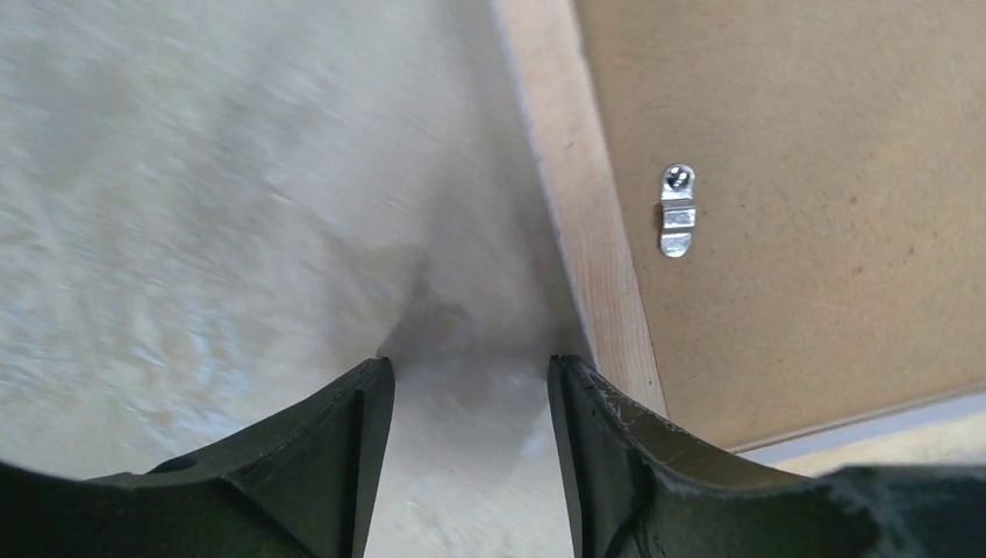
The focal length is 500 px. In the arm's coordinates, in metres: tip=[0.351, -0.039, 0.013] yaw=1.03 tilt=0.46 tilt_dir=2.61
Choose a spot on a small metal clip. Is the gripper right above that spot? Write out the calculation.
Small metal clip: pixel (679, 212)
Where the gripper would land: (474, 363)
Gap right in the picture ≈ 0.055 m
Gap up in the picture ≈ 0.046 m
Picture right, in the arm's axes = (cos(yaw), sin(yaw)) = (cos(1.03), sin(1.03)) = (0.515, 0.857)
Picture up, in the arm's axes = (-sin(yaw), cos(yaw)) = (-0.857, 0.515)
Move = gap right × picture right + gap up × picture up = 0.055 × (0.515, 0.857) + 0.046 × (-0.857, 0.515) = (-0.011, 0.071) m
Target = tip + move = (0.351, -0.039) + (-0.011, 0.071) = (0.340, 0.032) m
Distance to move = √((-0.011)² + 0.071²) = 0.072 m
Lined up (within 0.02 m)? 0.072 ≥ 0.02, so no
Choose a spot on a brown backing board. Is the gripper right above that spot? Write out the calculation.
Brown backing board: pixel (813, 98)
Where the gripper would land: (474, 363)
Gap right in the picture ≈ 0.086 m
Gap up in the picture ≈ 0.076 m
Picture right, in the arm's axes = (cos(yaw), sin(yaw)) = (cos(1.03), sin(1.03)) = (0.515, 0.857)
Picture up, in the arm's axes = (-sin(yaw), cos(yaw)) = (-0.857, 0.515)
Move = gap right × picture right + gap up × picture up = 0.086 × (0.515, 0.857) + 0.076 × (-0.857, 0.515) = (-0.021, 0.113) m
Target = tip + move = (0.351, -0.039) + (-0.021, 0.113) = (0.330, 0.074) m
Distance to move = √((-0.021)² + 0.113²) = 0.115 m
Lined up (within 0.02 m)? 0.115 ≥ 0.02, so no
